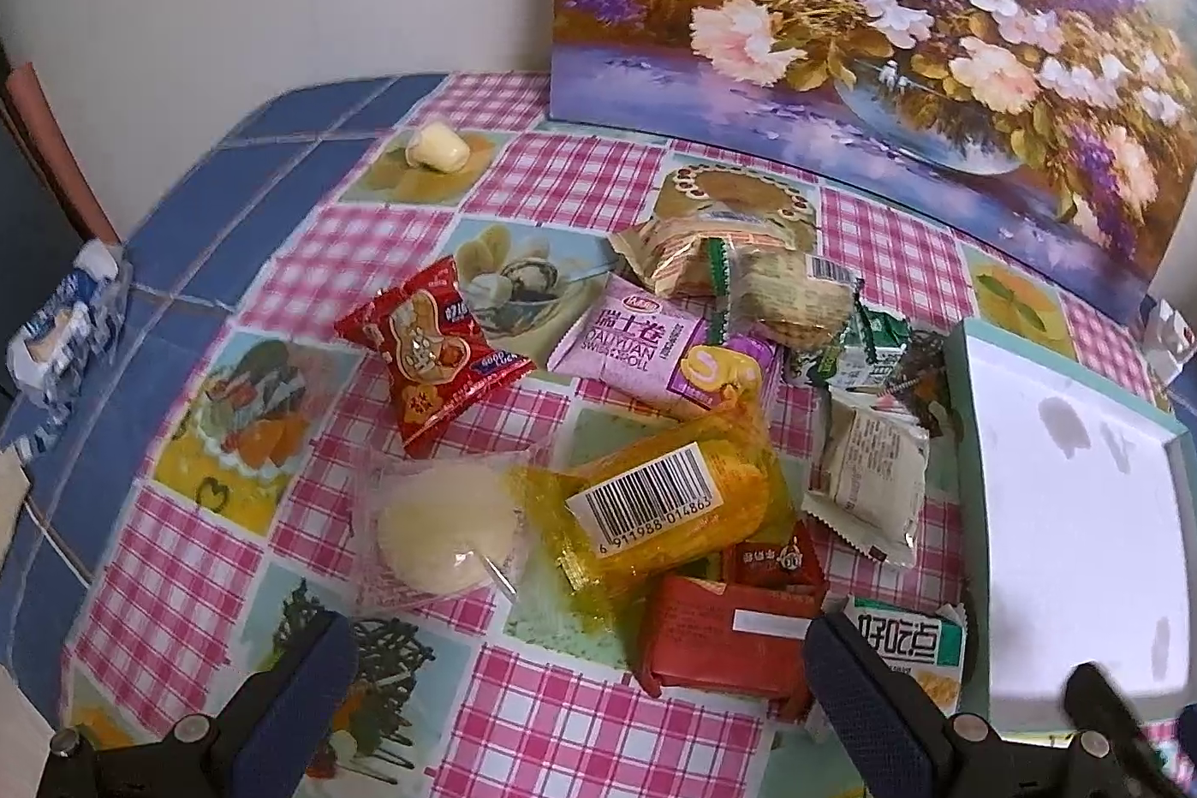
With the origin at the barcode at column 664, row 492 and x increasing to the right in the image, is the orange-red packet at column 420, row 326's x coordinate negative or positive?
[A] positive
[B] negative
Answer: [B]
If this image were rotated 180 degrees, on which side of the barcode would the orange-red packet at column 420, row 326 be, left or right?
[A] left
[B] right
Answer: [B]
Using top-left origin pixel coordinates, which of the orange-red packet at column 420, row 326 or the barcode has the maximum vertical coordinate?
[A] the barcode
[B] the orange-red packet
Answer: [A]
